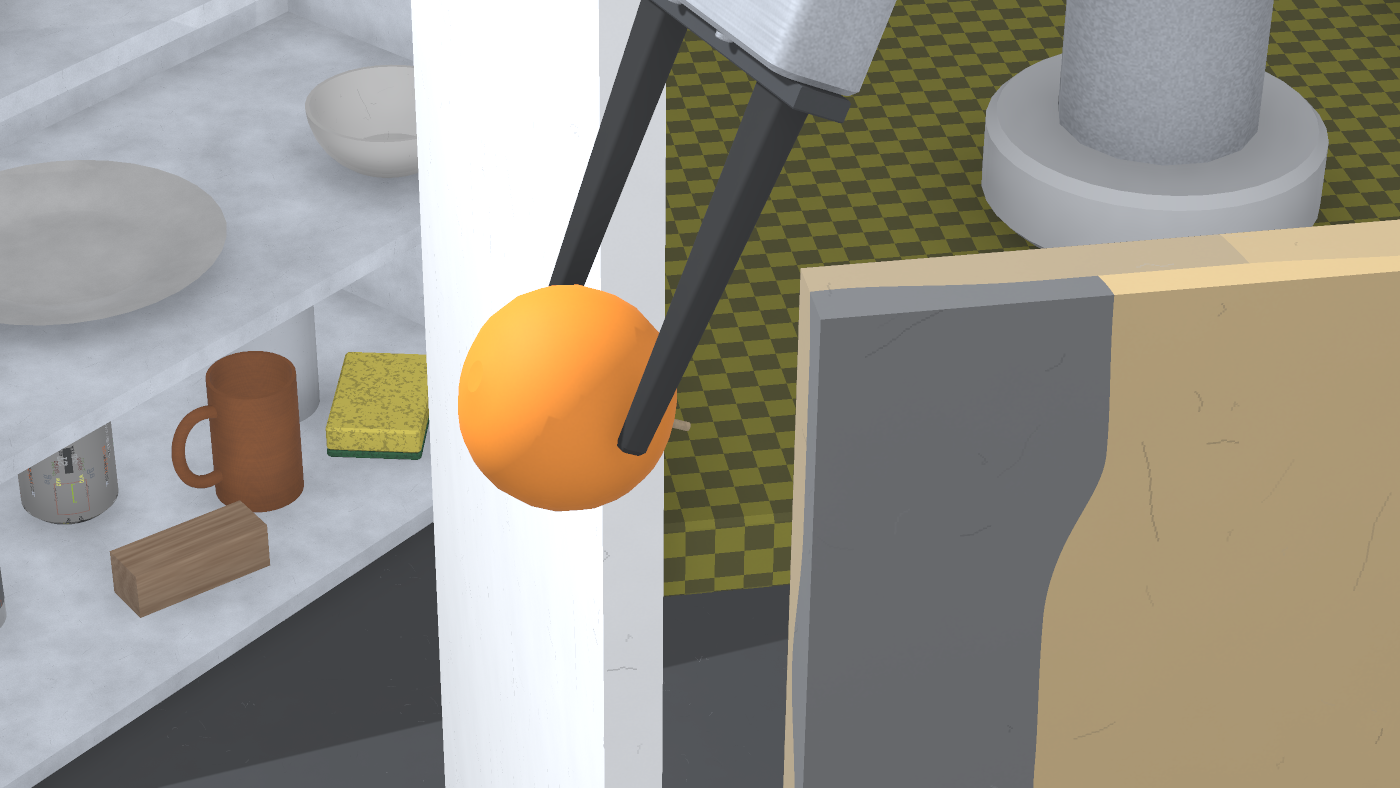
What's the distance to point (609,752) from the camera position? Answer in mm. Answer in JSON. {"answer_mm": 1060}
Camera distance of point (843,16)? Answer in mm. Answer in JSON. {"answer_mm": 760}
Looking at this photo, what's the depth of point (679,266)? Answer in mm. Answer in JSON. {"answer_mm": 1165}
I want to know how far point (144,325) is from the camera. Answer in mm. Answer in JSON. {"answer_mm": 2091}
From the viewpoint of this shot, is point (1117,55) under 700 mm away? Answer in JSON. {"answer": false}
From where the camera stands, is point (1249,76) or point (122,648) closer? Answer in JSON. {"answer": "point (1249,76)"}
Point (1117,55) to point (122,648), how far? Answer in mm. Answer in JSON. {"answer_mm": 1222}
